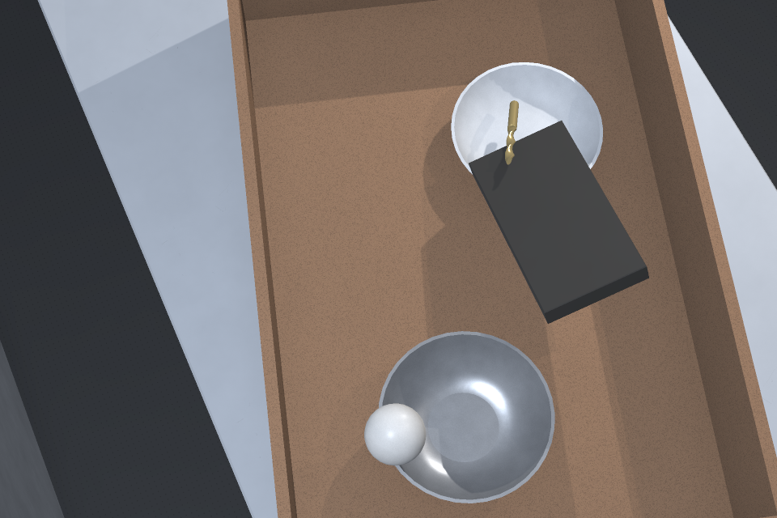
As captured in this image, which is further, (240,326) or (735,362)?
(240,326)

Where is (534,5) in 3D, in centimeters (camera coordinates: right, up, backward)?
(15.0, 26.1, -131.9)

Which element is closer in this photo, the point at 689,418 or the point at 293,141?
the point at 689,418

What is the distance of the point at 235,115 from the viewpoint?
1273mm

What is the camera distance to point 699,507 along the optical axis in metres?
1.13

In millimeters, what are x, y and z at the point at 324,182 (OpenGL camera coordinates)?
(-62, 74, -1242)

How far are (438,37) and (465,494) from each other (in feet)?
1.55

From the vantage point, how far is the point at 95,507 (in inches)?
76.88

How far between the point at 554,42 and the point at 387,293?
0.32m

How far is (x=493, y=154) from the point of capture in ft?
3.92

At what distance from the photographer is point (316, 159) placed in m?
1.25

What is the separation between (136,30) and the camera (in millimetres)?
1308

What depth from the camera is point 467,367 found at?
1159 millimetres

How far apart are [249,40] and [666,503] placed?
1.995 ft

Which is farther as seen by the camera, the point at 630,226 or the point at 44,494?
the point at 44,494

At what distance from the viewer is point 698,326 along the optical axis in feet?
3.81

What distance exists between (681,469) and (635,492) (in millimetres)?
47
